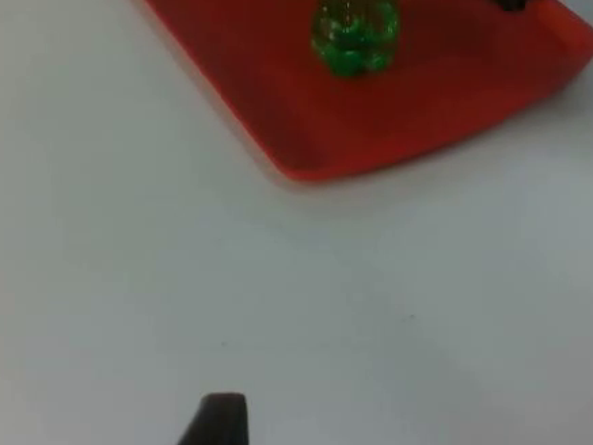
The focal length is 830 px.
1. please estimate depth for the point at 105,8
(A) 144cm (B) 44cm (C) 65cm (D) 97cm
(C) 65cm
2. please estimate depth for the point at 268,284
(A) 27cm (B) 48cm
(B) 48cm
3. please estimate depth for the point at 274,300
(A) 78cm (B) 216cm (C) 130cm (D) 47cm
(D) 47cm
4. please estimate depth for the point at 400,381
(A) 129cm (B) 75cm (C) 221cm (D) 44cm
(D) 44cm
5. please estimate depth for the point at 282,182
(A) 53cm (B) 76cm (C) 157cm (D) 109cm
(A) 53cm
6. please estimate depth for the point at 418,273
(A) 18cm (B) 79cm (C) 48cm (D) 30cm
(C) 48cm
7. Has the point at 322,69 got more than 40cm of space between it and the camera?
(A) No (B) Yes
(B) Yes
